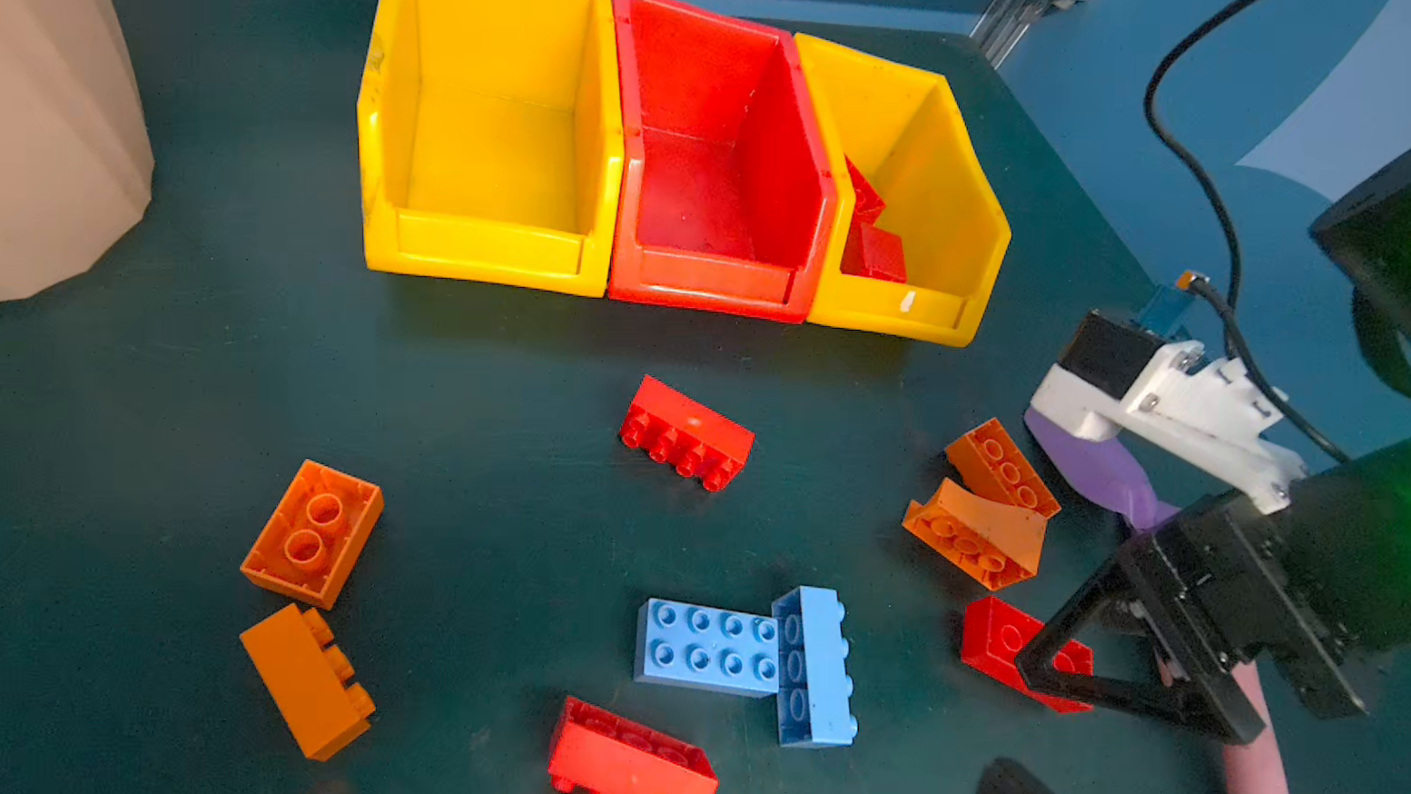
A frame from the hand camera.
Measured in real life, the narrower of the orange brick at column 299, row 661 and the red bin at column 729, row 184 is the orange brick.
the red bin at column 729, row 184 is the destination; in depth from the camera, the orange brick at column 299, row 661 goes farther
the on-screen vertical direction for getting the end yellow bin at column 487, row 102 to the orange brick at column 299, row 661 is down
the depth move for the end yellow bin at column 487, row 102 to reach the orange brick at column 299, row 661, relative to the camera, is closer
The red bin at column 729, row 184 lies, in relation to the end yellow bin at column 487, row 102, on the right side of it in the image.
